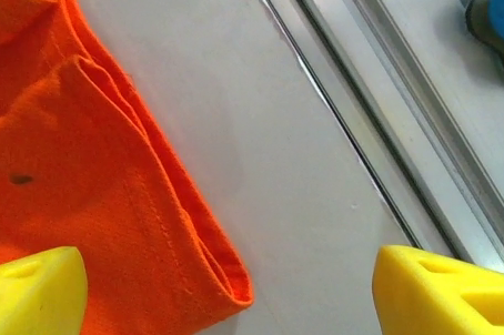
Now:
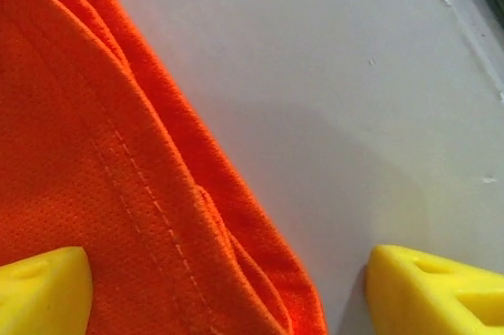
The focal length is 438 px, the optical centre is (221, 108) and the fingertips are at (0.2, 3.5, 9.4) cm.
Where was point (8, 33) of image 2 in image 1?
[85, 120]
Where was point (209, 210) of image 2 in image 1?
[188, 223]
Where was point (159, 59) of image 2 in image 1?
[165, 135]
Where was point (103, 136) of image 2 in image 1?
[131, 178]
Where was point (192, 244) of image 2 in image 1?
[179, 240]
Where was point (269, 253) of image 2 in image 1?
[222, 252]
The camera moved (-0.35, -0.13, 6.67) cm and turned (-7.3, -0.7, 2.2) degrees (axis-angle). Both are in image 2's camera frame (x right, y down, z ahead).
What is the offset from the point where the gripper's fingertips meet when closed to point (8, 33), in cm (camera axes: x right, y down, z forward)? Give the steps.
Match in image 1: (85, 120)
Lens distortion: small
With the camera's turn undone = (85, 120) rotated by (7.3, 0.7, -2.2) degrees = (90, 69)
Parallax in x = 90 − 8 = 82 px
Pixels from centre = 90 − 221 = -131 px
Depth = (focal length × move right − pixels from centre × move ahead) / parallax = (438 × (-0.35) − (-131) × 6.67) / 82 = (-153.3 − (-873.77)) / 82 = 720.47 / 82 = 8.8 cm
Right of the camera = (x − centre x) × depth / focal length = (8 − 221) × 8.8 / 438 = -4.3 cm
Down from the camera = (y − centre y) × depth / focal length = (33 − 108) × 8.8 / 438 = -1.5 cm
Offset = (right, down, depth) − fingertips = (-4.3, -1.5, 8.8) − (0.2, 3.5, 9.4) = (-4.5, -5.0, -0.6) cm
Between the fingers? no
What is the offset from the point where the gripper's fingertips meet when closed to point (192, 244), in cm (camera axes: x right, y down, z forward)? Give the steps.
Match in image 1: (179, 240)
Lens distortion: small
With the camera's turn undone = (179, 240) rotated by (7.3, 0.7, -2.2) degrees = (189, 182)
Parallax in y = 182 − 244 = -62 px
Pixels from centre = 182 − 108 = 74 px
Depth = (focal length × move down − pixels from centre × move ahead) / parallax = (438 × (-0.13) − 74 × 6.67) / (-62) = (-56.94 − 493.58) / (-62) = -550.52 / (-62) = 8.9 cm
Right of the camera = (x − centre x) × depth / focal length = (192 − 221) × 8.9 / 438 = -0.6 cm
Down from the camera = (y − centre y) × depth / focal length = (244 − 108) × 8.9 / 438 = 2.8 cm
Offset = (right, down, depth) − fingertips = (-0.6, 2.8, 8.9) − (0.2, 3.5, 9.4) = (-0.8, -0.7, -0.5) cm
Between the fingers? yes
